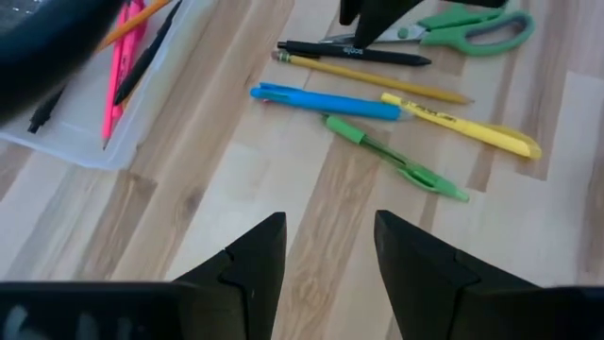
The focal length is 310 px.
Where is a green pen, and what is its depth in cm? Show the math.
Pixel: (420, 176)
Edges: (325, 121), (464, 201)
Span in pixels = √((464 − 325)² + (201 − 121)²) = 160 px
True span ≈ 13.3 cm
Distance = focal length × true span ÷ span in pixels = 310 × 13.3 ÷ 160 = 25.8 cm
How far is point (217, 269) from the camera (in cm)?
6.5
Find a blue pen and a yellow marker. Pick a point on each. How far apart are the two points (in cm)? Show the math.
Blue pen: pixel (322, 102), depth ≈ 27.1 cm
Yellow marker: pixel (495, 135), depth ≈ 25.4 cm
Gap in the image plane ≈ 14.8 cm
Depth gap = 27.1 − 25.4 = 1.7 cm
Straight-line distance = √(gap in the image plane² + depth gap²) = √(14.8² + 1.7²) = 14.9 cm
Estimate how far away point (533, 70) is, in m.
0.278
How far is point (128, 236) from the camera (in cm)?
26.0
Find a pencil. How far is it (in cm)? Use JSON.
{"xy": [432, 93], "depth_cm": 27.5}
